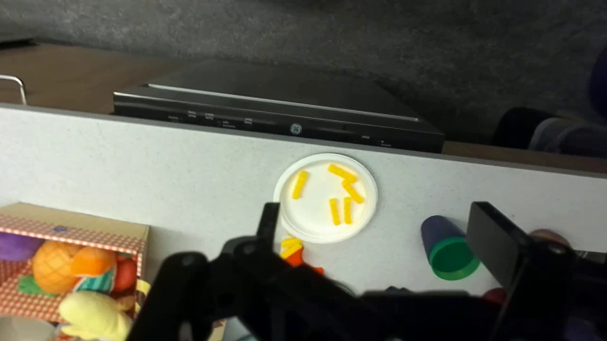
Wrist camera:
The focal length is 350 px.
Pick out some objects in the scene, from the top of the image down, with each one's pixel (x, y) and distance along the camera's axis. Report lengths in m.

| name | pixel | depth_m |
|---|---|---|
| yellow french fry | [333, 168] | 0.589 |
| yellow french fry | [302, 175] | 0.593 |
| yellow french fry | [347, 201] | 0.617 |
| white plate | [308, 218] | 0.632 |
| checkered cardboard box | [21, 219] | 0.585 |
| purple toy | [13, 247] | 0.571 |
| green and purple cup | [449, 255] | 0.566 |
| orange toy pumpkin | [51, 263] | 0.550 |
| yellow plush toy | [90, 315] | 0.532 |

